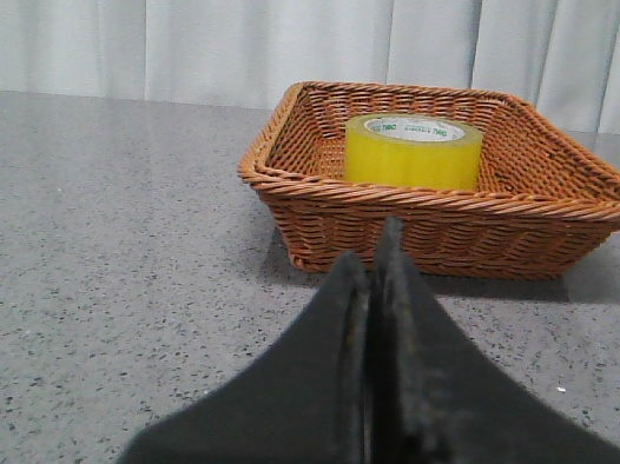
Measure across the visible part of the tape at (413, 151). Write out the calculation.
True size ~ 10.5 cm
Edges: (345, 146), (480, 155)
Size in the image = sqrt((480 - 345)**2 + (155 - 146)**2) = 135 px
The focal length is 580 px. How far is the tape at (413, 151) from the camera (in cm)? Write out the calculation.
Depth = focal length * true size / size in the image = 580 * 10.5 / 135 = 45.1 cm
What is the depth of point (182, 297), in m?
0.32
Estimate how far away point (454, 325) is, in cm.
8.5
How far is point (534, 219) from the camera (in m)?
0.32
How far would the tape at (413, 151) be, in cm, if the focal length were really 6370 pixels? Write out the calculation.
Depth = focal length * true size / size in the image = 6370 * 10.5 / 135 = 495.4 cm
